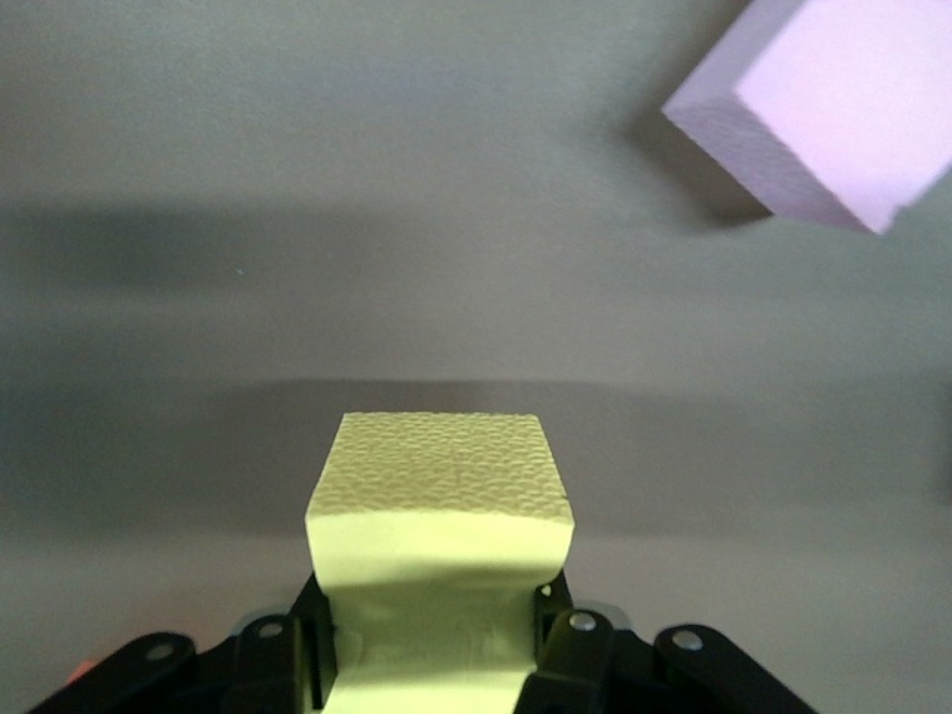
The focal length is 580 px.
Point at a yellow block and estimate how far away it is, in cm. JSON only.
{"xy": [441, 513], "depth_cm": 11.7}
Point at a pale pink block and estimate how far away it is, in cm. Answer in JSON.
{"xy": [821, 97], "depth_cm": 14.6}
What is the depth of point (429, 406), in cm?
23.5
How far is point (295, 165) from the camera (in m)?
0.205
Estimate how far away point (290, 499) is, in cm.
25.0
